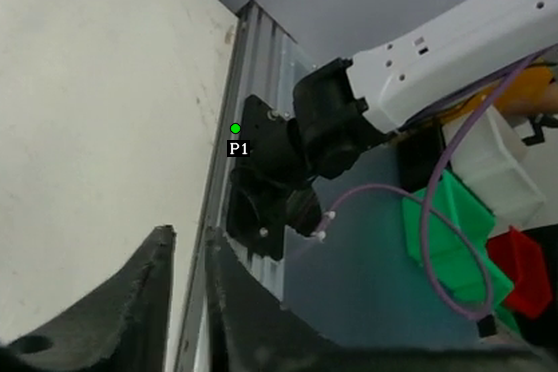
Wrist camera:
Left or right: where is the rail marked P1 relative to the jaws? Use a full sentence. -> With respect to the fingers, the rail marked P1 is located on the right.
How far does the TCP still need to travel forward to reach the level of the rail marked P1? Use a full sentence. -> Along where the gripper points, the separation between its tips and the rail marked P1 is 12.3 inches.
